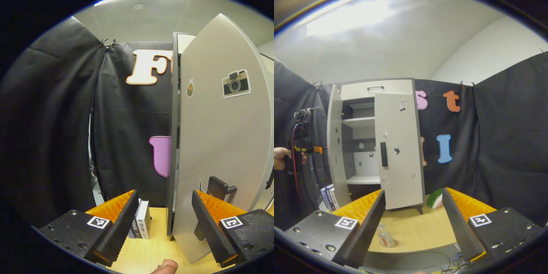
- how far the surface at column 128, row 159 from the surface at column 182, row 186
(Unit: mm) Return JSON.
- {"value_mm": 438}
- What's the depth of the surface at column 80, row 122 in this frame (mm)? Return JSON.
- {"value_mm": 572}
- Depth-wise, the surface at column 126, row 70 or the surface at column 182, row 186: which comes first? Return JSON.
- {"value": "surface at column 182, row 186"}
- Farther one, the surface at column 128, row 159 or the surface at column 172, row 196? Return JSON.
- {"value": "surface at column 128, row 159"}
- Depth to the surface at column 175, row 70, please. (Unit: mm) Return JSON.
- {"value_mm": 286}
- The surface at column 157, row 118 is how far from the camera (mm)? Return JSON.
- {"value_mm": 627}
